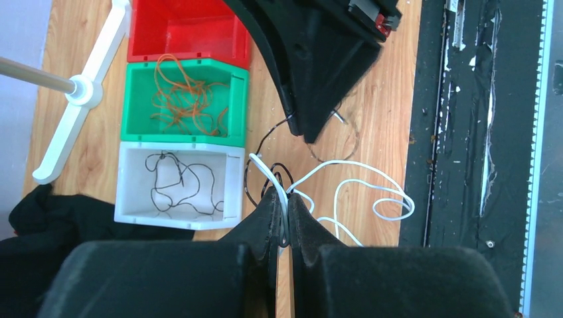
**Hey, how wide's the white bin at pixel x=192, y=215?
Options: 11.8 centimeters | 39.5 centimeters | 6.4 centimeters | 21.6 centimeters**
11.8 centimeters

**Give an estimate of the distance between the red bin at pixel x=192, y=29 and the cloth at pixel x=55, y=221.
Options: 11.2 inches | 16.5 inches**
16.5 inches

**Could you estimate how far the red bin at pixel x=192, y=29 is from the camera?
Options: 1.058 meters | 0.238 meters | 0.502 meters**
0.502 meters

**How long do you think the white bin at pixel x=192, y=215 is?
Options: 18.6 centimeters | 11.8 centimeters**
18.6 centimeters

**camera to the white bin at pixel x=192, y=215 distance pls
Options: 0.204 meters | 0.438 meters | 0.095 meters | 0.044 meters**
0.438 meters

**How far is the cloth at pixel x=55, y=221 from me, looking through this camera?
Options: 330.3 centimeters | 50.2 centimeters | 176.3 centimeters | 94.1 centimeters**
50.2 centimeters

